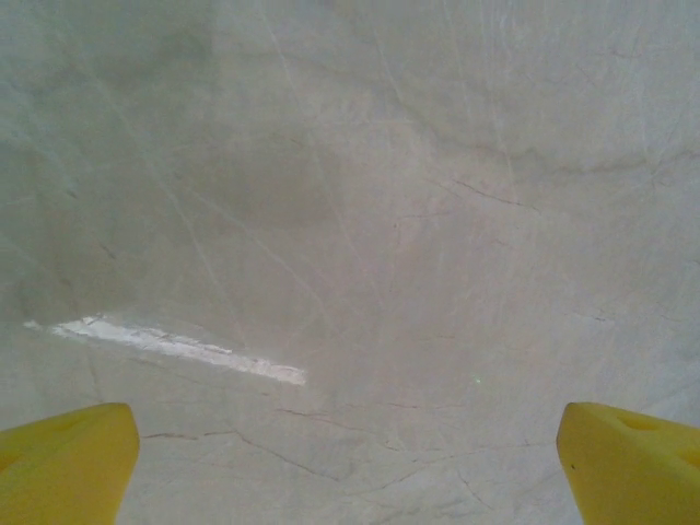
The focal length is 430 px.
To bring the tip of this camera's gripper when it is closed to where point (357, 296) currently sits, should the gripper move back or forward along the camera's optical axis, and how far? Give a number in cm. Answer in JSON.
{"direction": "forward", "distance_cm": 4.8}

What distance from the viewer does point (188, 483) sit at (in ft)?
0.487

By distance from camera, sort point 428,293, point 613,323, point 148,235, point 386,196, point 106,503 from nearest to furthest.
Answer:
1. point 106,503
2. point 148,235
3. point 386,196
4. point 428,293
5. point 613,323

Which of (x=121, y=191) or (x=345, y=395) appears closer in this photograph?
(x=121, y=191)

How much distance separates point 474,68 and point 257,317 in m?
0.096

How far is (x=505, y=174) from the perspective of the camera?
14.2cm

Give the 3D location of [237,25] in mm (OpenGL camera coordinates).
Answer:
(-23, 53, -94)

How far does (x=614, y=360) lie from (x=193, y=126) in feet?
0.774

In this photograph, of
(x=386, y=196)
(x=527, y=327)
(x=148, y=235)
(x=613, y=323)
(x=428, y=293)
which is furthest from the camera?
(x=613, y=323)

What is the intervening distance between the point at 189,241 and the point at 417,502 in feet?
0.588

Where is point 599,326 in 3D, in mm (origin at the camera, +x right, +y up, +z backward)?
(125, -30, -207)

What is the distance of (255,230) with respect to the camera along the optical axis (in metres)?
0.117

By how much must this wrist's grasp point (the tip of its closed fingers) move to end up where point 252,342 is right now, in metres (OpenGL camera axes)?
(-0.029, 0.011, -0.040)

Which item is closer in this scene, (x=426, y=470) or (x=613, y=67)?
(x=613, y=67)

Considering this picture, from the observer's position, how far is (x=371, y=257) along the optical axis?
0.446 feet

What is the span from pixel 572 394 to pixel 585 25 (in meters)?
0.178

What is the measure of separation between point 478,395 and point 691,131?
0.455 feet

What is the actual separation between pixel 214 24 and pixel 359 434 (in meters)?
0.149

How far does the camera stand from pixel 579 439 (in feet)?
0.284

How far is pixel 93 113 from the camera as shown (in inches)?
3.58

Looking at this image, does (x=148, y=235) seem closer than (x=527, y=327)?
Yes

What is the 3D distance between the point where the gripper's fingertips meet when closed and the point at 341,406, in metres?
0.070

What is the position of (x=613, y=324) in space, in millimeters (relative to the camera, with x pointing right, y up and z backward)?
(133, -30, -211)

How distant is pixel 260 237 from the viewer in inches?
4.66

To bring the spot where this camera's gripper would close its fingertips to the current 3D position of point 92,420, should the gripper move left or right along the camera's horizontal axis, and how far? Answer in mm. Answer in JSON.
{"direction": "left", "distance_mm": 48}

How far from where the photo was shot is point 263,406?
14.6 centimetres

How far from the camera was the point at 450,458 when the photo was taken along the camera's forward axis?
207mm
